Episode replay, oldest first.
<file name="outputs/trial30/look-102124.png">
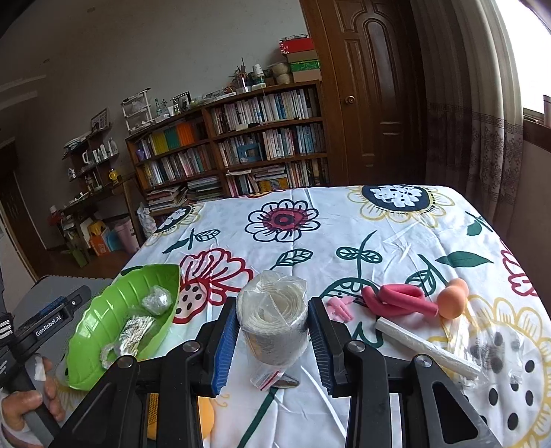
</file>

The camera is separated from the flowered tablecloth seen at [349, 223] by 0.398 m.
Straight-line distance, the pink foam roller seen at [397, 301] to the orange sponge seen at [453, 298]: 0.069 m.
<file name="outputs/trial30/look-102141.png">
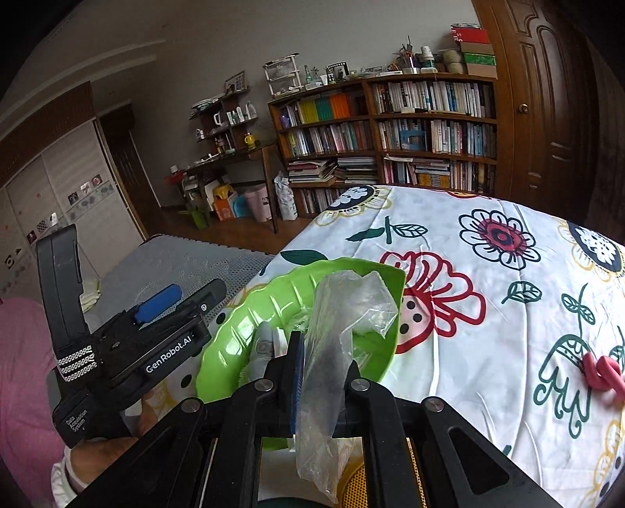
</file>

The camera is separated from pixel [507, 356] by 0.174 m.
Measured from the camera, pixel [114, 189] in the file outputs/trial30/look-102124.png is 1.550 m away.
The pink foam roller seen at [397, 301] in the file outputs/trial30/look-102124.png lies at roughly 0.217 m from the camera.
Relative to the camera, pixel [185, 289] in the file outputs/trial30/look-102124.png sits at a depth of 0.330 m.
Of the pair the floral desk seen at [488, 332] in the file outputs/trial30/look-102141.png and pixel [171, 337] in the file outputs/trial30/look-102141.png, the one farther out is the floral desk seen at [488, 332] in the file outputs/trial30/look-102141.png.
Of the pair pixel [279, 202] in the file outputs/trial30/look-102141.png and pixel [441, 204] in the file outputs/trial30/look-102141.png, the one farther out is pixel [279, 202] in the file outputs/trial30/look-102141.png.
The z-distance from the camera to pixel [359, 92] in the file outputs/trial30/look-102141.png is 1.225 m.
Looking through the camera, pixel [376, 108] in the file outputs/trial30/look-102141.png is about 1.233 m away.
